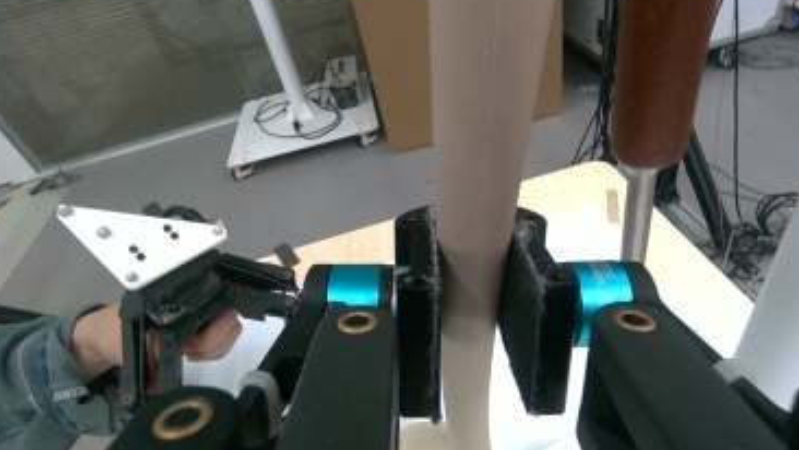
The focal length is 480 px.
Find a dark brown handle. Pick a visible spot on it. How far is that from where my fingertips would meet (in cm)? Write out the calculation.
Where the fingertips would meet: pixel (455, 256), depth: about 11.2 cm
Dark brown handle: pixel (658, 60), depth: about 9.9 cm
Ahead = object depth - fingertip depth = 9.9 - 11.2 = -1.3 cm
Right of the fingertips: about 4.2 cm
Down from the fingertips: about -4.2 cm
Straight-line distance = sqrt(ahead^2 + right^2 + down^2) = sqrt((-1.3)^2 + 4.2^2 + (-4.2)^2) = 6.1 cm
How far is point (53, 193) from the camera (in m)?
2.324
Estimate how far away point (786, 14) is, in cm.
209.0
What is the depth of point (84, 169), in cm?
245.5
